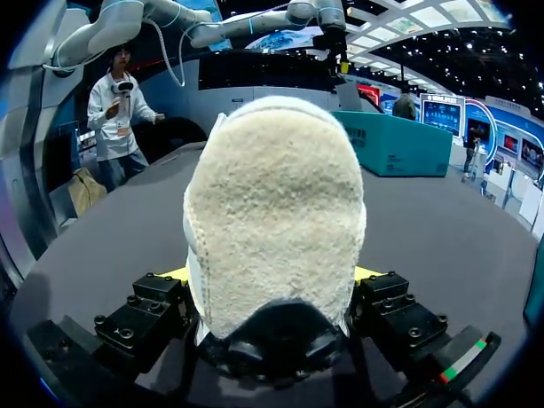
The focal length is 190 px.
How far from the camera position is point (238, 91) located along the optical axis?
2140mm

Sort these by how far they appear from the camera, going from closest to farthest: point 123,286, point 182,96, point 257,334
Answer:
1. point 257,334
2. point 123,286
3. point 182,96

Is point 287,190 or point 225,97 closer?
point 287,190

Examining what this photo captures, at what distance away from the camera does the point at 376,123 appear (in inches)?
13.70

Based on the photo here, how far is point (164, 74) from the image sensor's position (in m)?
1.894

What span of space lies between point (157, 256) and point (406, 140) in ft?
1.622

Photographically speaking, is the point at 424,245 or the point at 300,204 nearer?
the point at 300,204

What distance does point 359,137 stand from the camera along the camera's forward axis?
43.1cm

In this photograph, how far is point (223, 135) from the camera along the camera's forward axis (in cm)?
4.8

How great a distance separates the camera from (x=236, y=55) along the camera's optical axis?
1.944 metres

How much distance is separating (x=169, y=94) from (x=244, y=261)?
9.442 feet

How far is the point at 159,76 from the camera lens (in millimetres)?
1891

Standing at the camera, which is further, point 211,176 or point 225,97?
point 225,97

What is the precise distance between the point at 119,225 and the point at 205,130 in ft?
7.897

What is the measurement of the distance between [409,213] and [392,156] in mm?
183

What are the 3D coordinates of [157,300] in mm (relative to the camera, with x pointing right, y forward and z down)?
(-49, 62, 42)

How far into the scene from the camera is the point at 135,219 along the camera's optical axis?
221mm

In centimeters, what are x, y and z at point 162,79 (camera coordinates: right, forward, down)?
(-156.7, 191.5, -177.1)

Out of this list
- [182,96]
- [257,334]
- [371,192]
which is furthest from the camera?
[182,96]

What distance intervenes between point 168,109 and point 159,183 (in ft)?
8.115

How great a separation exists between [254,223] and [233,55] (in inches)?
111.01

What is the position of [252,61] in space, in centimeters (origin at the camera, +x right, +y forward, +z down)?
(-26.5, 201.3, -192.8)

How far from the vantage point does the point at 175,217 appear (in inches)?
9.02
